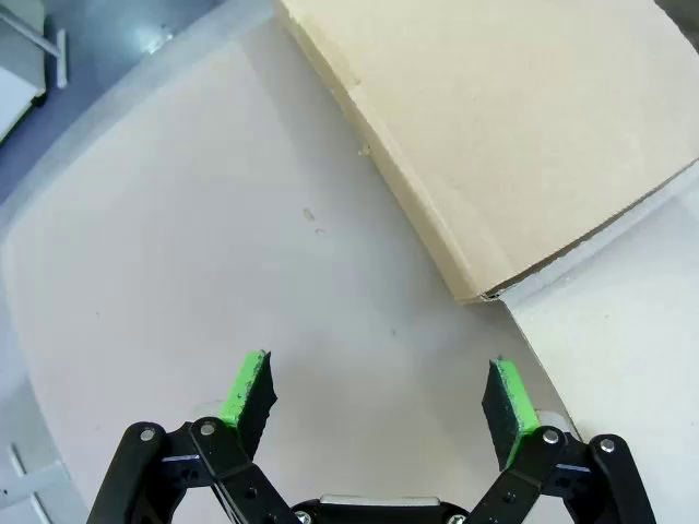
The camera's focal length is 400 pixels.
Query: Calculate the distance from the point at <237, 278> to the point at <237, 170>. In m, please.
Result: About 0.076 meters, straight-line.
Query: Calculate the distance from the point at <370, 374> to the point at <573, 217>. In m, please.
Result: About 0.158 meters, straight-line.
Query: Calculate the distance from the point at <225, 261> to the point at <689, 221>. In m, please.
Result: About 0.264 meters, straight-line.
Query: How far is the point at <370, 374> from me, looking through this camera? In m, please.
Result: 0.237 meters.
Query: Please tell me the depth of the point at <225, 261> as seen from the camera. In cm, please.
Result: Close to 25.9 centimeters.
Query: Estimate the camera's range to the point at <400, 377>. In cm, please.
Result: The camera is 23.4 centimeters from the point at <400, 377>.
